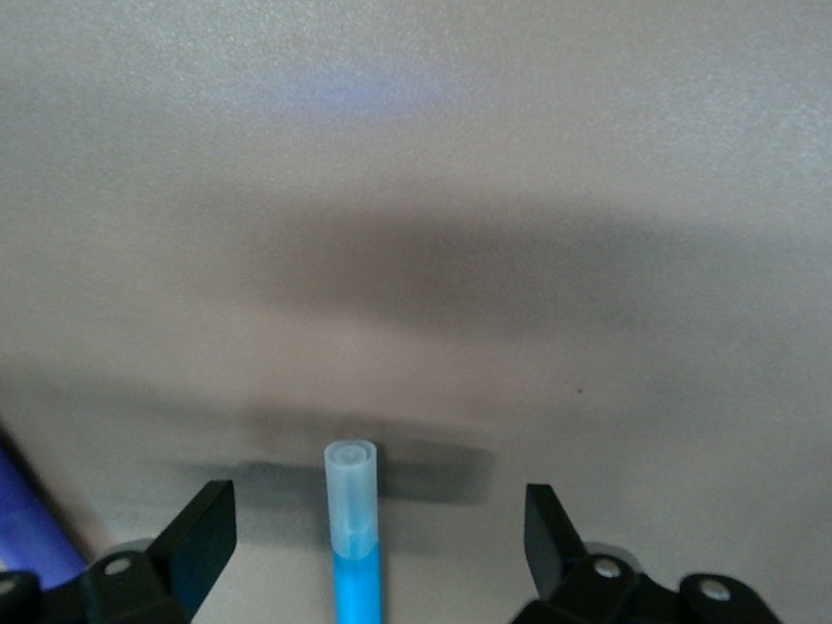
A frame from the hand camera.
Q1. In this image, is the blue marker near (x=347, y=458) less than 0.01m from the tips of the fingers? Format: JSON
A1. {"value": false}

